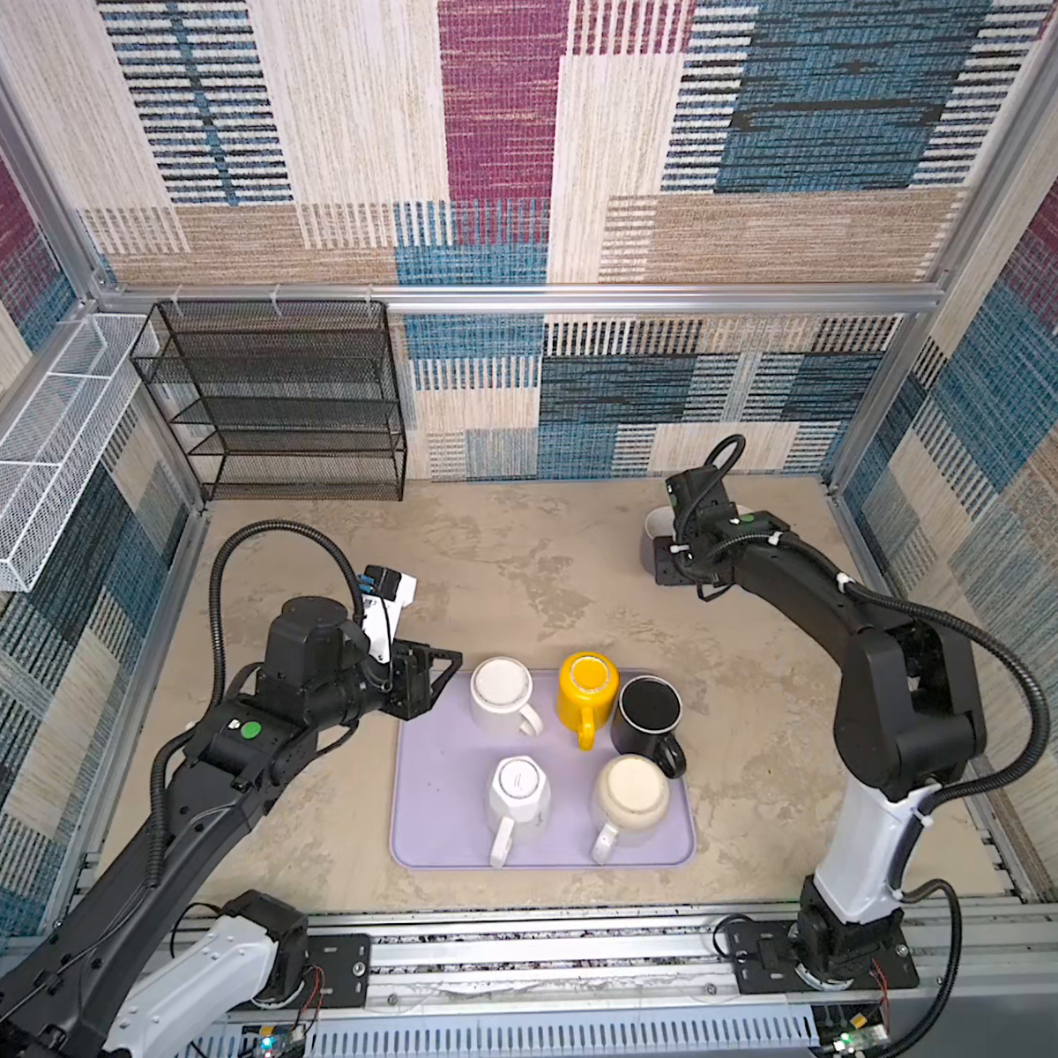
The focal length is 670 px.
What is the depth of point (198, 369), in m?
1.067
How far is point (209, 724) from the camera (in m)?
0.537
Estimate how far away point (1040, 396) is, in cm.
80.3
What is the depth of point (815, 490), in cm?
123.8
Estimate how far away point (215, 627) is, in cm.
61.2
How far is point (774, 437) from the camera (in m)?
1.211
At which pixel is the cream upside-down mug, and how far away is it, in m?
(632, 791), 0.788 m
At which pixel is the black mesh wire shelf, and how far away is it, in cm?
(266, 399), 112.6 cm
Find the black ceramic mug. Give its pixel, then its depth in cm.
(649, 707), 84.8 cm
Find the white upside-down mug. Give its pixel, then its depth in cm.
(500, 689), 88.6 cm
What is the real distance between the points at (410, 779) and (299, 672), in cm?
39.0
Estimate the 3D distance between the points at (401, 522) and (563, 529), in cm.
28.7
